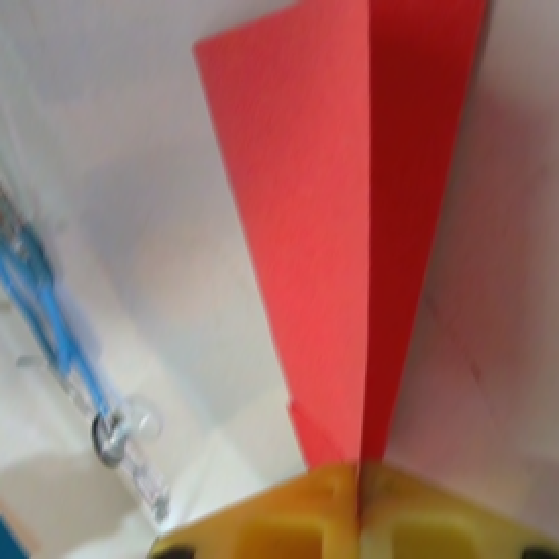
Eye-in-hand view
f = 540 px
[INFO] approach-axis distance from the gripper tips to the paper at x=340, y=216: 0.031m
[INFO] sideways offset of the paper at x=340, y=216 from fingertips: 0.004m to the left
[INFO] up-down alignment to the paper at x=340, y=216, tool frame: 0.040m up
